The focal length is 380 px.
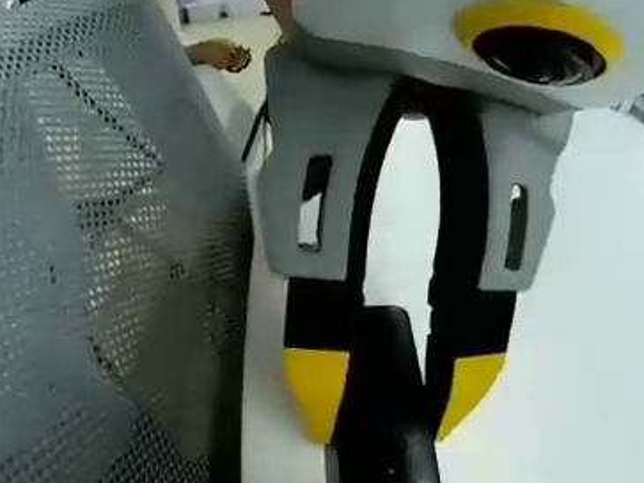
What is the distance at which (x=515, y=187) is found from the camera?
0.354 feet

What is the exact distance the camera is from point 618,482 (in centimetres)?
12.0

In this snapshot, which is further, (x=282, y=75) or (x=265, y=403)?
(x=265, y=403)

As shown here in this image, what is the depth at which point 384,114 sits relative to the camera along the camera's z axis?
0.327 feet

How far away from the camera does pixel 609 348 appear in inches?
7.14

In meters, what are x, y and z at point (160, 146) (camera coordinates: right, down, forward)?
(-0.084, -0.053, 0.181)

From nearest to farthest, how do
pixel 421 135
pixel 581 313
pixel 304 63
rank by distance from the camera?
pixel 304 63 → pixel 581 313 → pixel 421 135

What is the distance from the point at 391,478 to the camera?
4.74 inches

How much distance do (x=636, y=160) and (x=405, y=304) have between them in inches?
21.67

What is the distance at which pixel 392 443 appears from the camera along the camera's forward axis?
13.0 centimetres

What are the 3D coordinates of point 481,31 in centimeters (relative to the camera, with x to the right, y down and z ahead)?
(2.6, -3.7, 5.2)

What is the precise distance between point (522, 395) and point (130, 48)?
0.267 m

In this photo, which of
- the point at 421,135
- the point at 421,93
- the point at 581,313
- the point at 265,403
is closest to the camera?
the point at 421,93

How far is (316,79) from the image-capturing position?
0.307ft

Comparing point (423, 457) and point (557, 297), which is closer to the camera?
point (423, 457)

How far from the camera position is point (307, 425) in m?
0.133

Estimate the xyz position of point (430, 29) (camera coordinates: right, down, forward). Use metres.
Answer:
(0.019, -0.041, 0.060)

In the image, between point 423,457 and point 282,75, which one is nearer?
point 282,75

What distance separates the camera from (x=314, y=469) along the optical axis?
128 millimetres

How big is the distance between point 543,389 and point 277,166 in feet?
0.556

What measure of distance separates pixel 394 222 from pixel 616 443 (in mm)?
191

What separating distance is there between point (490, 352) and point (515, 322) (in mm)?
83

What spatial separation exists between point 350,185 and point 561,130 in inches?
2.76
